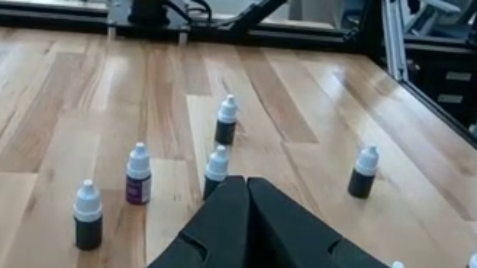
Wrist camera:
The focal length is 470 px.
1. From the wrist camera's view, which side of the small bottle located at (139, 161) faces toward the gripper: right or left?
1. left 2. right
2.
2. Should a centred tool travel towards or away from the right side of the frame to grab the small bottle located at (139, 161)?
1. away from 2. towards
1.
